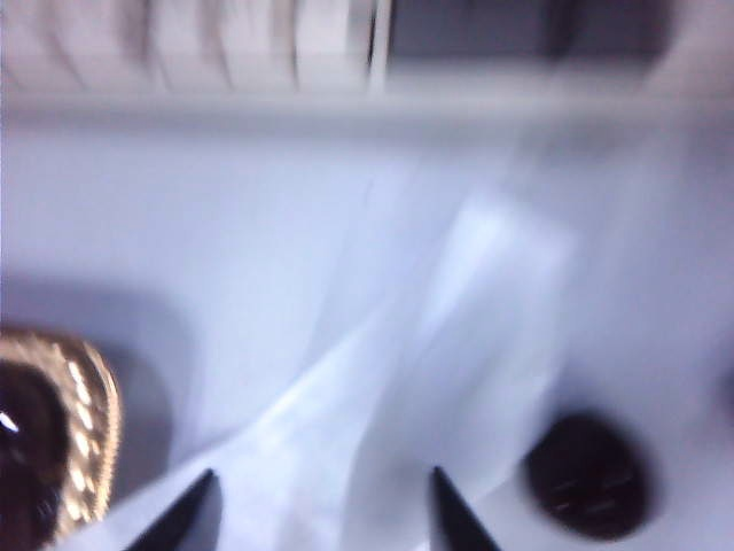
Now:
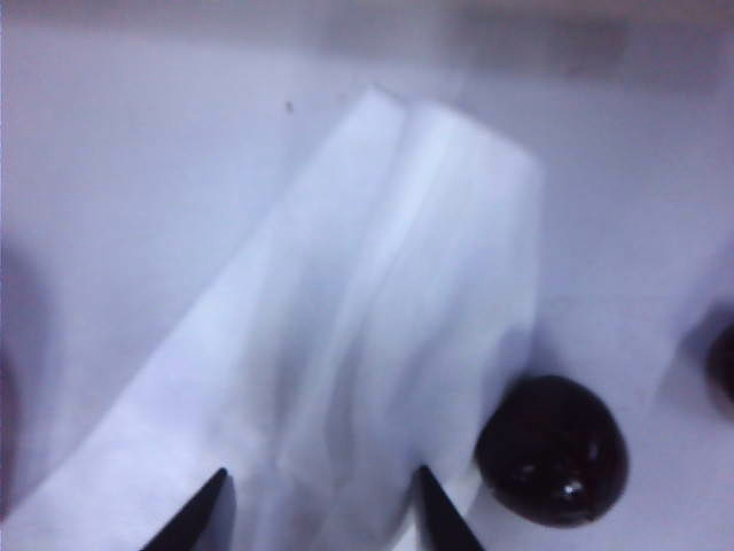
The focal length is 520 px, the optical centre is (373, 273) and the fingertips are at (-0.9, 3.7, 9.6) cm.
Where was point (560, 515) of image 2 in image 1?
[589, 528]
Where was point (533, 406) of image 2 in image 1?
[568, 435]
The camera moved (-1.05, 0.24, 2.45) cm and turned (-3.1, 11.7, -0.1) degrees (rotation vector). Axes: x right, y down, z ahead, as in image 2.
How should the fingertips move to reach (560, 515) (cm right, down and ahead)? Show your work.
Same point in image 1: (589, 528)
Lens distortion: small
With the camera's turn undone = (589, 528) rotated by (3.1, -11.7, 0.1) degrees = (469, 480)
Shift in x = 469 - 560 = -91 px
Pixels from centre = 469 - 373 = 96 px
Depth = (focal length * move right - pixels from centre * move ahead) / shift = (520 * (-1.05) - 96 * 2.45) / (-91) = (-546 - 235.2) / (-91) = -781.2 / (-91) = 8.6 cm
Right of the camera = (x - centre x) * depth / focal length = (560 - 373) * 8.6 / 520 = 3.1 cm
Down from the camera = (y - centre y) * depth / focal length = (515 - 273) * 8.6 / 520 = 4.0 cm
From the fingertips = (right, down, depth) - fingertips = (3.1, 4.0, 8.6) - (-0.9, 3.7, 9.6) = (4.0, 0.3, -1.0) cm
If I closed now, would that point be between the fingertips? maybe
